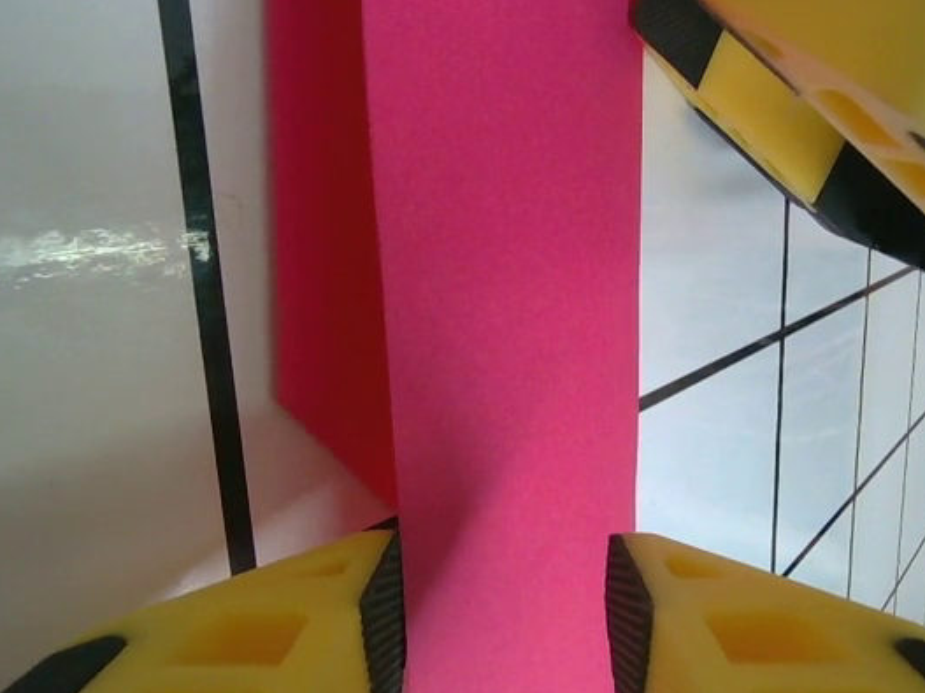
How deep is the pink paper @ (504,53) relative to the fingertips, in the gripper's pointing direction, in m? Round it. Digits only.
0.05

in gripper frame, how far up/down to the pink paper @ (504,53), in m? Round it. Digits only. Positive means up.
0.06

